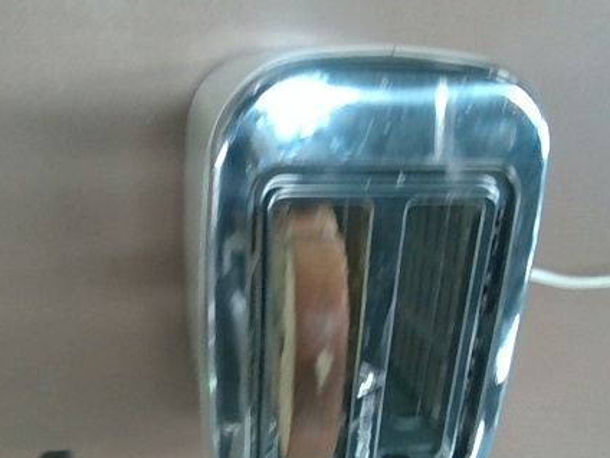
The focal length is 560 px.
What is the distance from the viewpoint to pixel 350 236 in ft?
0.810

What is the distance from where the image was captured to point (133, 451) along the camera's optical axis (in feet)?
1.467

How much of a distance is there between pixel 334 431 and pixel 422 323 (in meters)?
0.114

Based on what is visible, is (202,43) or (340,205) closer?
(340,205)

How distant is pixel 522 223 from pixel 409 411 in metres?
0.131

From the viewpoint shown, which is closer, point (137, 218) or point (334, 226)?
point (334, 226)

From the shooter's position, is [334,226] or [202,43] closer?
[334,226]

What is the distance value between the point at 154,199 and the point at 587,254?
1.227 feet

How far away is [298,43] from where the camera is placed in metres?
0.390

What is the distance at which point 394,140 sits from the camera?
0.754 ft

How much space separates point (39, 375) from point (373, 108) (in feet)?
1.098

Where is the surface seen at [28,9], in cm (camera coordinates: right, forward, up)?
(-17.2, 34.3, 13.6)

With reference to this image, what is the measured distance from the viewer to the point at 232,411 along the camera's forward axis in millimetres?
255

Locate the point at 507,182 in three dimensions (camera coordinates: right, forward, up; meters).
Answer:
(0.087, 0.248, 0.020)

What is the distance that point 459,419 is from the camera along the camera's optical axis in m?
0.290

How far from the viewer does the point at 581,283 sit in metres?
0.508

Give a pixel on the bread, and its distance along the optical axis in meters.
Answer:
(310, 337), 0.199 meters

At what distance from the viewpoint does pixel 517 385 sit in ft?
1.730
